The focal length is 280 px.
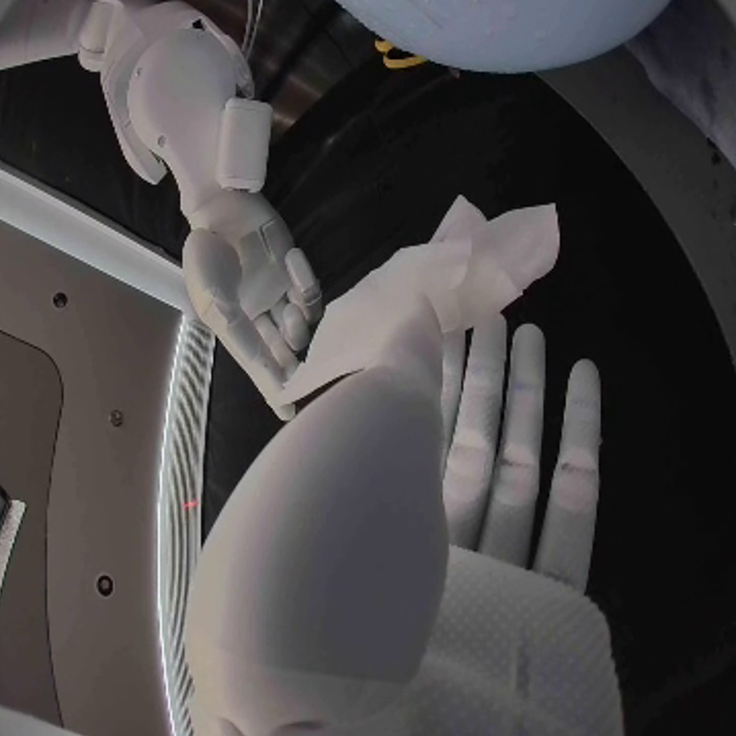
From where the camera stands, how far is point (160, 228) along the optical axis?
1213 mm

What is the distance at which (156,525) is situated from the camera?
1028 mm

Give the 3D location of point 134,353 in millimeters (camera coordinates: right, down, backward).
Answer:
(-1154, -85, -1108)

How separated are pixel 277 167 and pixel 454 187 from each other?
0.826m

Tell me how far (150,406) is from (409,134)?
1461mm

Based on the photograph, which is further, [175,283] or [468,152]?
[175,283]

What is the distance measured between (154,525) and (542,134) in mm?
1862

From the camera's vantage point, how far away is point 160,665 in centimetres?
79.7

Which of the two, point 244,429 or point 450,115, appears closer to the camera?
point 450,115

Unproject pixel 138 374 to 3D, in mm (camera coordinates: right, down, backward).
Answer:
(-1129, -3, -1112)

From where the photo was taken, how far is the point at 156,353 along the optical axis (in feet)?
3.991

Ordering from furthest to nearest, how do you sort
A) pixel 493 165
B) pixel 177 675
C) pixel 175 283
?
1. pixel 175 283
2. pixel 177 675
3. pixel 493 165

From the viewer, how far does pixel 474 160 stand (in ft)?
2.113

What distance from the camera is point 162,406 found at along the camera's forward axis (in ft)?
3.927

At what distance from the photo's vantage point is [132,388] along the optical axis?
3.523 ft

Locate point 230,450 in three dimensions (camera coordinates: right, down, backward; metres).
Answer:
(-0.625, 0.287, -1.158)

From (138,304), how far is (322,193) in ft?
3.422

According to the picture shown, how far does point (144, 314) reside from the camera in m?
1.183

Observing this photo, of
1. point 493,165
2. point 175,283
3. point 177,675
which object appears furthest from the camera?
point 175,283

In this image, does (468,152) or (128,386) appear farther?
(128,386)

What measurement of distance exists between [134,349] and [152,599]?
976 mm

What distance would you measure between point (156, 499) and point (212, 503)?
28.4 cm

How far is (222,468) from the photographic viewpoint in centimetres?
119.0
